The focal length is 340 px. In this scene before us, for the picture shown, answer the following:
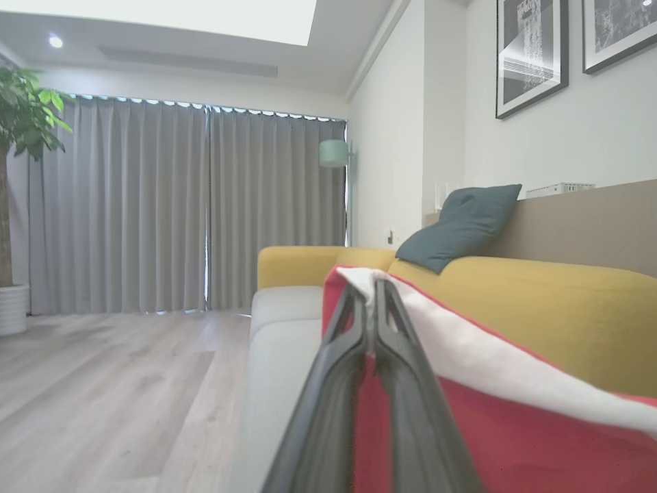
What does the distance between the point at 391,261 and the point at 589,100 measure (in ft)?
3.355

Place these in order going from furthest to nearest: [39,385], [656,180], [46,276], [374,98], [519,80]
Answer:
1. [46,276]
2. [374,98]
3. [39,385]
4. [519,80]
5. [656,180]

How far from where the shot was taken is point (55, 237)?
128.86 inches

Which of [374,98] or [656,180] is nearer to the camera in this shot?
[656,180]

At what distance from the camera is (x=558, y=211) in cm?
94.3

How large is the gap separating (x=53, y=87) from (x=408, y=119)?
3.260 meters

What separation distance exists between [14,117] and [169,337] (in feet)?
6.135

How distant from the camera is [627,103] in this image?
0.968 meters

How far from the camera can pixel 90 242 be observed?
10.911 feet

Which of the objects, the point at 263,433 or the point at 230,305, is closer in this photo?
the point at 263,433

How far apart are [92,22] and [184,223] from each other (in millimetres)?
1710

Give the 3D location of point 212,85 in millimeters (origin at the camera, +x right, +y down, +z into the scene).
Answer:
(-1144, -1603, 3509)

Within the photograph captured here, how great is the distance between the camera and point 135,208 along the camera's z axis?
3.401 metres

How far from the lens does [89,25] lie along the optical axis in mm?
2737

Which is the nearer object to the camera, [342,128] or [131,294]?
[131,294]

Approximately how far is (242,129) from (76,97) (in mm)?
1478

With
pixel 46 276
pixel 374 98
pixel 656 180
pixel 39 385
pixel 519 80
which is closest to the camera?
pixel 656 180

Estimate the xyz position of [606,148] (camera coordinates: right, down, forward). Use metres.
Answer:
(0.950, -0.341, 1.039)

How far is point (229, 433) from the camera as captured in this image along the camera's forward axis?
4.136ft

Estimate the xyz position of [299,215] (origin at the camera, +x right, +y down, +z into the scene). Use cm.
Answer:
(-30.6, -33.3, 369.6)

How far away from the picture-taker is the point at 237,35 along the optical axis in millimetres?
2704

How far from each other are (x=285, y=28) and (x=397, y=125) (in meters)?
1.194

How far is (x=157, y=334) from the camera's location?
8.617 ft
